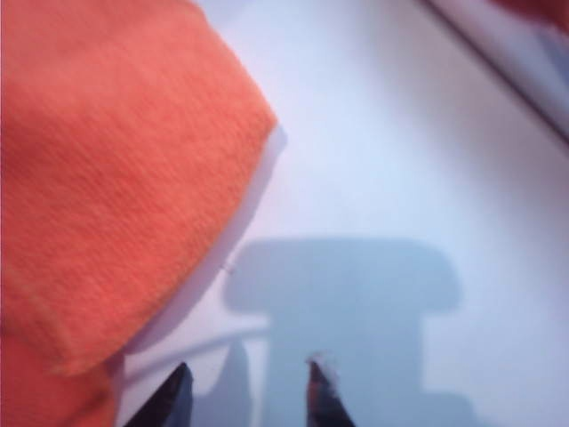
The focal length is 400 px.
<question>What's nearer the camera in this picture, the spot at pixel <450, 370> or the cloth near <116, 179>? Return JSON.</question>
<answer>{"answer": "cloth near <116, 179>"}</answer>
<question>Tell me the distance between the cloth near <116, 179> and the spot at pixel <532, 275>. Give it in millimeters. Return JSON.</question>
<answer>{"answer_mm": 149}</answer>
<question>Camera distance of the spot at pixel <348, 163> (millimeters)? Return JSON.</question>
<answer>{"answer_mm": 161}</answer>
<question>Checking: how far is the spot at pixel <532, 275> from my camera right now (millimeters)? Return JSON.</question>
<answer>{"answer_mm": 154}</answer>
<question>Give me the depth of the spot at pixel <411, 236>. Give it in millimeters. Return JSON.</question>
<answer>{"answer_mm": 155}</answer>
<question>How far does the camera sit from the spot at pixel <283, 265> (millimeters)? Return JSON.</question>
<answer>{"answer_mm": 152}</answer>
